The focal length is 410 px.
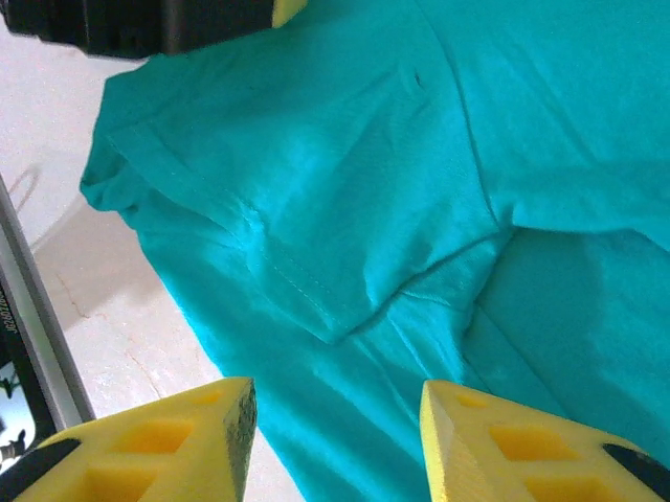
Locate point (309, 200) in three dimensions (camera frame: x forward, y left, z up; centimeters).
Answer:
(16.1, 0.9, 2.0)

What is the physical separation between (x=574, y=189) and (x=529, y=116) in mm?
28

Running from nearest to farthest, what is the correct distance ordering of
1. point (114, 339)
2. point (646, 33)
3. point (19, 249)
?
1. point (646, 33)
2. point (114, 339)
3. point (19, 249)

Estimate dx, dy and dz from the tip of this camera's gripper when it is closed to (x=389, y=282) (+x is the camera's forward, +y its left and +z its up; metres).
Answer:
(0.053, -0.019, 0.022)

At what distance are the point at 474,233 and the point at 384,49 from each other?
7.9 centimetres

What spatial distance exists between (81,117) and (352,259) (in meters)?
0.229

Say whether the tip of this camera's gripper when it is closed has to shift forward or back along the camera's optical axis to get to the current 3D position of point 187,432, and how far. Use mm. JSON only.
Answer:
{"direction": "back", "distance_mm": 25}

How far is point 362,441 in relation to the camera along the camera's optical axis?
0.501 ft

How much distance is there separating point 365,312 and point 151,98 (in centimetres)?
16.1

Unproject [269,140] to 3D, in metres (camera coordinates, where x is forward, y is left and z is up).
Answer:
(0.168, 0.026, 0.045)

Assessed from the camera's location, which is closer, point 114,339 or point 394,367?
point 394,367

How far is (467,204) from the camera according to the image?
0.134 metres

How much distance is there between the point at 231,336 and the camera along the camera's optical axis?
18.7 cm

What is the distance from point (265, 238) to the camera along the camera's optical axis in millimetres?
166

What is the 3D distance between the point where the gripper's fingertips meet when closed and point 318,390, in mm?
73

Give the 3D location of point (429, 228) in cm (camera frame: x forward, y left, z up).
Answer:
(14.1, -3.3, 0.8)

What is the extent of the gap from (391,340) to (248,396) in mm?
72

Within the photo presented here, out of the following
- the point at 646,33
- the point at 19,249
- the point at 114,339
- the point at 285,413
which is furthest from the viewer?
the point at 19,249

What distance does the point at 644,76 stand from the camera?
0.118m

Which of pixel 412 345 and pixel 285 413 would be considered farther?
pixel 285 413

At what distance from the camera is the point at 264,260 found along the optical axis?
0.166 metres

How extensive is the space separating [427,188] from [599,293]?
61 millimetres

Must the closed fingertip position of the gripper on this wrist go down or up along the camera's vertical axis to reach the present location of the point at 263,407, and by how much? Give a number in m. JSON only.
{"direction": "down", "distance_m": 0.032}

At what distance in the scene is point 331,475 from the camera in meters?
0.157

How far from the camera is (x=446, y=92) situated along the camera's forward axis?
5.60 inches

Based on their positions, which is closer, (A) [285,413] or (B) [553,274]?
(B) [553,274]

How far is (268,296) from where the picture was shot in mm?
166
